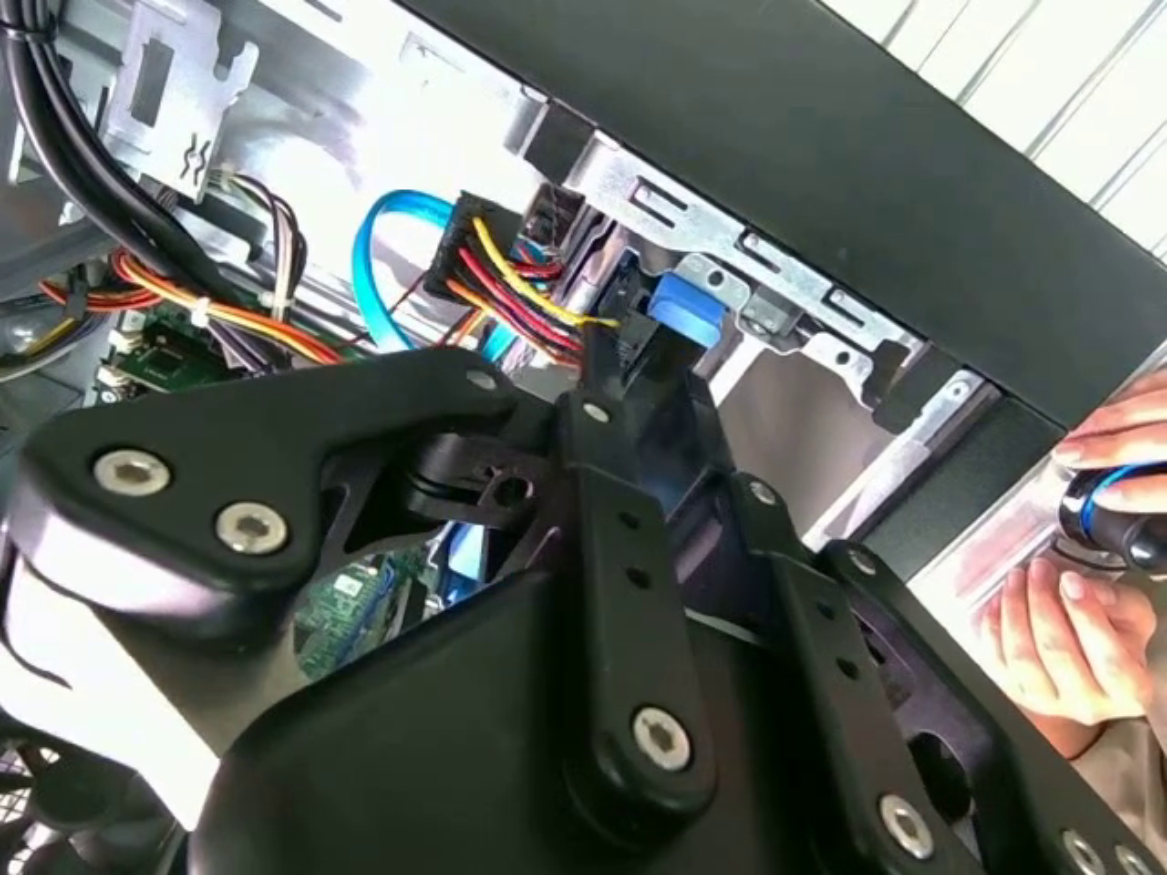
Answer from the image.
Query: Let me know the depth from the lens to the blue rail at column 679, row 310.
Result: Close to 0.15 m.
